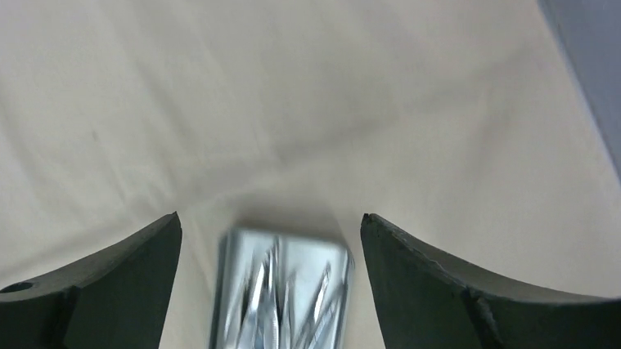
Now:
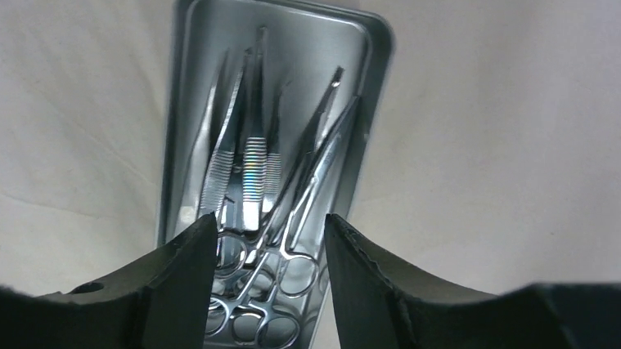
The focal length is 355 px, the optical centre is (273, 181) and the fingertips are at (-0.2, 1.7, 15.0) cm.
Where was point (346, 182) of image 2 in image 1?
[339, 345]
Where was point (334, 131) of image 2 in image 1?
[326, 311]
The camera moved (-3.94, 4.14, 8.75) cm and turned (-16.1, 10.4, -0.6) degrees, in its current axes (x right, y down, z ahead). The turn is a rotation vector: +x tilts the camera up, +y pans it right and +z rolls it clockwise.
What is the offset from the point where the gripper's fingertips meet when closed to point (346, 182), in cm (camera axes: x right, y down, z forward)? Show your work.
Match in image 1: (339, 345)
Lens distortion: small
With the camera's turn undone = (339, 345) rotated by (16.1, -10.4, 0.6) degrees = (270, 234)
Shift in x = 270 − 346 = -76 px
Pixels from centre = 270 − 273 = -3 px
Depth = (focal length × move right − pixels from centre × move ahead) / shift = (355 × (-3.94) − (-3) × 8.75) / (-76) = (-1398.7 − (-26.25)) / (-76) = -1372.45 / (-76) = 18.1 cm
Right of the camera = (x − centre x) × depth / focal length = (346 − 273) × 18.1 / 355 = 3.7 cm
Down from the camera = (y − centre y) × depth / focal length = (182 − 181) × 18.1 / 355 = 0.1 cm
From the fingertips = (right, down, depth) − fingertips = (3.7, 0.1, 18.1) − (-0.2, 1.7, 15.0) = (3.9, -1.6, 3.1) cm
If I closed now, would that point be between the fingertips? no
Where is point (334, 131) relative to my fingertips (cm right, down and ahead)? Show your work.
Match in image 1: (326, 311)
Lens distortion: small
With the camera's turn undone = (326, 311) rotated by (16.1, -10.4, 0.6) degrees = (259, 205)
Shift in x = 259 − 334 = -75 px
Pixels from centre = 259 − 273 = -14 px
Depth = (focal length × move right − pixels from centre × move ahead) / shift = (355 × (-3.94) − (-14) × 8.75) / (-75) = (-1398.7 − (-122.5)) / (-75) = -1276.2 / (-75) = 17.0 cm
Right of the camera = (x − centre x) × depth / focal length = (334 − 273) × 17.0 / 355 = 2.9 cm
Down from the camera = (y − centre y) × depth / focal length = (131 − 181) × 17.0 / 355 = -2.4 cm
From the fingertips = (right, down, depth) − fingertips = (2.9, -2.4, 17.0) − (-0.2, 1.7, 15.0) = (3.1, -4.1, 2.0) cm
If I closed now, would that point be between the fingertips? no
